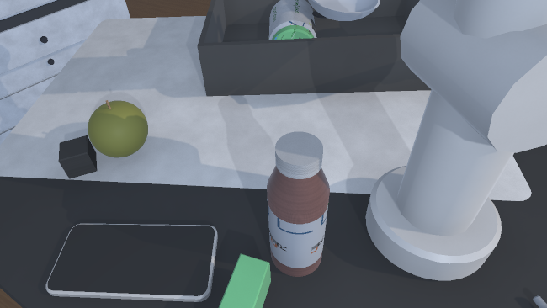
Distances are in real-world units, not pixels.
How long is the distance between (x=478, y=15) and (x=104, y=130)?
1.092 feet

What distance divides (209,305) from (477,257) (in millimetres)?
204

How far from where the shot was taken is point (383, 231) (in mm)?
312

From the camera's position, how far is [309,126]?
446 mm

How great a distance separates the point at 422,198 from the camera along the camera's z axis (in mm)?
287

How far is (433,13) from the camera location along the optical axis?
21.9 cm

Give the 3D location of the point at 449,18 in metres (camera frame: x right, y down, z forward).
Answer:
(0.093, -0.073, 0.210)

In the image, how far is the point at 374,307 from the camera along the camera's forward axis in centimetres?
30.2

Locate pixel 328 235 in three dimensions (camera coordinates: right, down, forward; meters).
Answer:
(0.048, 0.072, 0.346)

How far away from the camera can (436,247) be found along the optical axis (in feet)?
0.975

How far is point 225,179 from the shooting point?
1.287 ft

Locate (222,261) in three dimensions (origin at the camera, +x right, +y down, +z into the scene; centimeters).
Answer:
(-4.5, 9.4, 32.8)

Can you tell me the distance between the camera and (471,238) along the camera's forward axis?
303 millimetres

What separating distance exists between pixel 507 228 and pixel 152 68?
1.541 ft

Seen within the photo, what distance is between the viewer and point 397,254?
311 mm

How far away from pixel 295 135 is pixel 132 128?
0.705 ft
